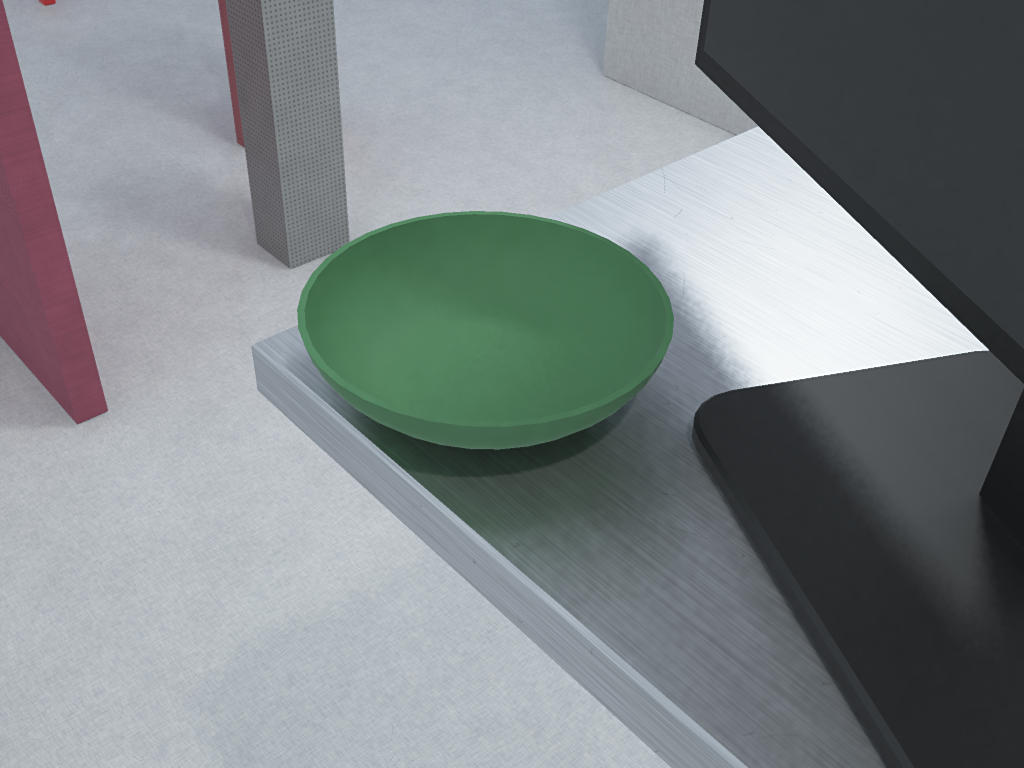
<question>nearer the camera? pixel [850, 704] or the bowl at [485, 327]</question>
<answer>pixel [850, 704]</answer>
<question>nearer the camera? pixel [868, 539] or pixel [479, 37]</question>
<answer>pixel [868, 539]</answer>
<question>nearer the camera? pixel [104, 106] or pixel [504, 390]</question>
<answer>pixel [504, 390]</answer>
<question>nearer the camera? pixel [817, 128] or pixel [237, 407]</question>
<answer>pixel [817, 128]</answer>
